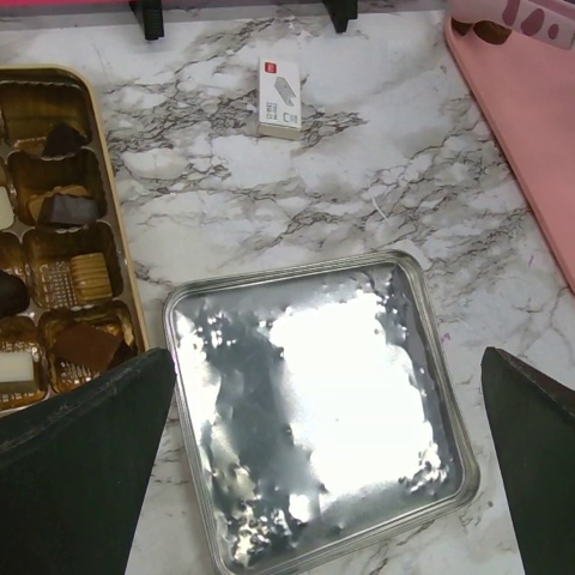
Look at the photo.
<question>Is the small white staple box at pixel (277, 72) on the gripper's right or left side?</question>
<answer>left</answer>
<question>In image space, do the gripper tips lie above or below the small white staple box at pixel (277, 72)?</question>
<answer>below</answer>
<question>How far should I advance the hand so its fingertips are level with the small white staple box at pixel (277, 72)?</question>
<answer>11.2 in</answer>
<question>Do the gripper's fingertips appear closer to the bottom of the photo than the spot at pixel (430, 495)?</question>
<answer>no</answer>
